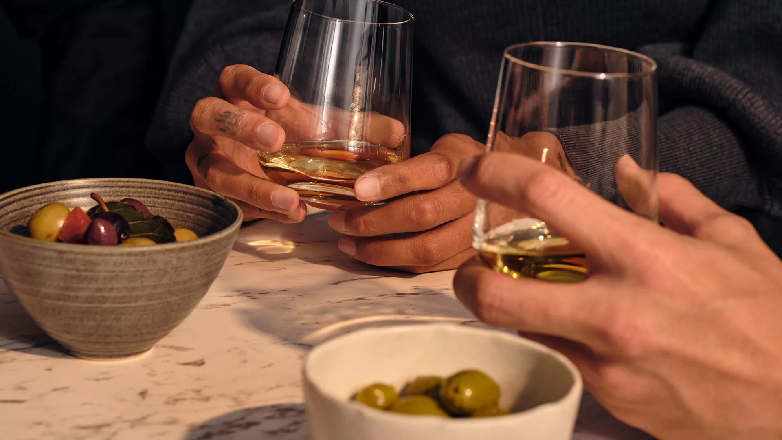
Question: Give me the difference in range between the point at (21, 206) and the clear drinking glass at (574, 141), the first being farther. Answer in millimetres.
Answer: 104 mm

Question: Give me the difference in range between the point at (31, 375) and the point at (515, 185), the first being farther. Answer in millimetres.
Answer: 91 mm

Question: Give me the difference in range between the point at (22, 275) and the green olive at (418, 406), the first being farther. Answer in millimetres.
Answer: 104 mm

